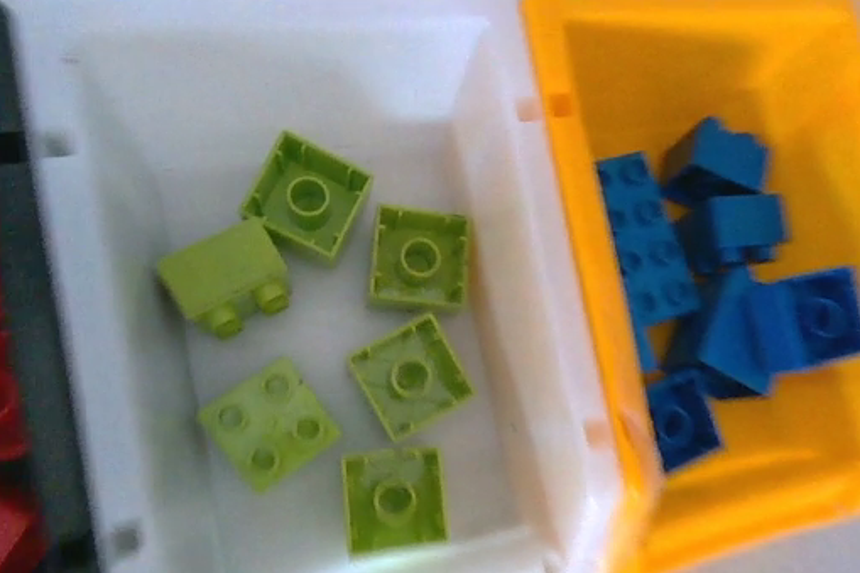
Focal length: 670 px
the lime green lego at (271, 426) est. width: 3.1 cm
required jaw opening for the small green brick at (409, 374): 3.1 cm
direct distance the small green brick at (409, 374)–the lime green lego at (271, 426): 4.6 cm
